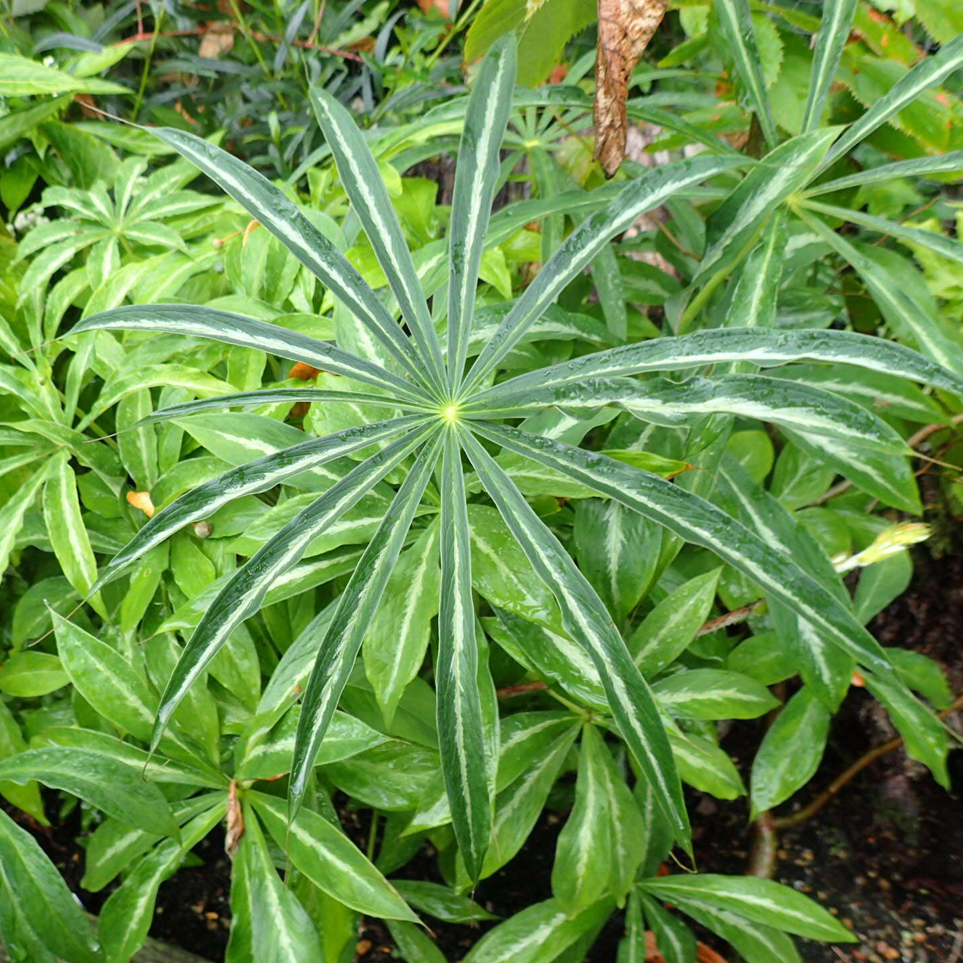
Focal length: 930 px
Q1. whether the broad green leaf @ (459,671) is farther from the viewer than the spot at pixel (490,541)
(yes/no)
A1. No.

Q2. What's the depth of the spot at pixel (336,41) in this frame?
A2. About 31.3 inches.

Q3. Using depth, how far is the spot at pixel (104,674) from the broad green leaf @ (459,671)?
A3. About 7.3 inches.

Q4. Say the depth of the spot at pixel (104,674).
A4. About 17.1 inches.

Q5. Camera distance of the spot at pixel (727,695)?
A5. About 17.2 inches.

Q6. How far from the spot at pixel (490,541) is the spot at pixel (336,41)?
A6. About 22.6 inches.

